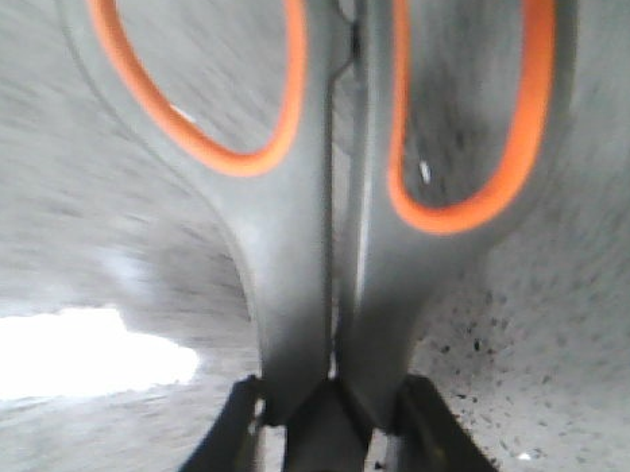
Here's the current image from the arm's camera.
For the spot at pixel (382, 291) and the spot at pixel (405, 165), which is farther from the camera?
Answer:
The spot at pixel (405, 165)
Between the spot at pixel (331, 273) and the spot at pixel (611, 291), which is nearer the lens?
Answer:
The spot at pixel (331, 273)
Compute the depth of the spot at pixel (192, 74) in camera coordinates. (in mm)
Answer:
164 millimeters
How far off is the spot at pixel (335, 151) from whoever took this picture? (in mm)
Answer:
166 millimeters
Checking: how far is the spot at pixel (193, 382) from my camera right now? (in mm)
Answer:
175 millimeters
